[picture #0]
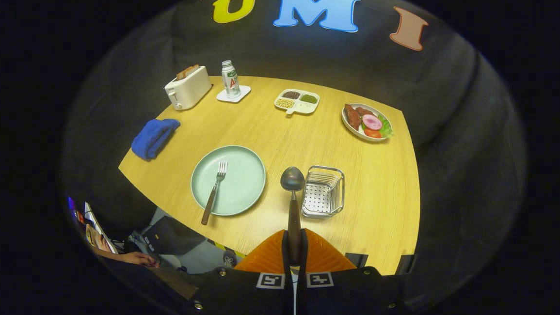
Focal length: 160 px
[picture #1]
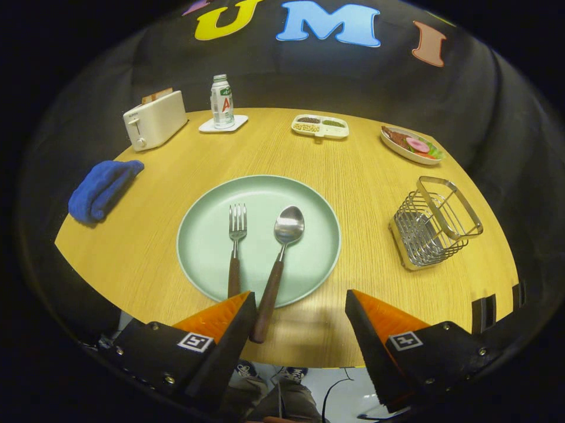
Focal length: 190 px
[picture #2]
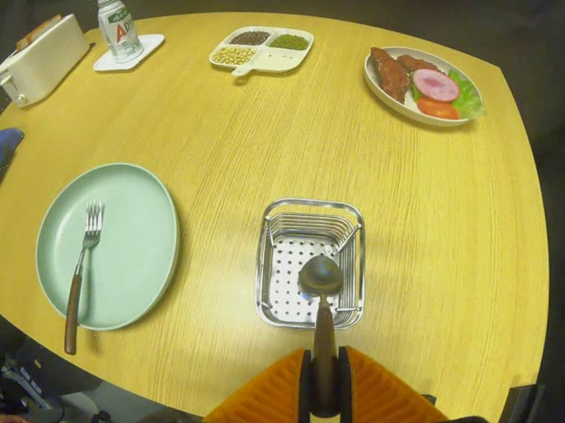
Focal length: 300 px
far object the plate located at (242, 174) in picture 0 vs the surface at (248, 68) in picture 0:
surface at (248, 68) in picture 0
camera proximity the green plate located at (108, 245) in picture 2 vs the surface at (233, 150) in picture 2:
green plate located at (108, 245) in picture 2
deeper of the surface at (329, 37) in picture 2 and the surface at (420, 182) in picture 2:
surface at (329, 37) in picture 2
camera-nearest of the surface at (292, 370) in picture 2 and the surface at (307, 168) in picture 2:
surface at (292, 370) in picture 2
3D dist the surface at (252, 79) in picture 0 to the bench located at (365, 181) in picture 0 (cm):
75.6
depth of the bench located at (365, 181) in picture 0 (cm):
38.1
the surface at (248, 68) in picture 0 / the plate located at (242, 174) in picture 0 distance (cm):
68.3
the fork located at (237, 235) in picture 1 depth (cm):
24.8
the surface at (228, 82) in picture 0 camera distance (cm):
54.6
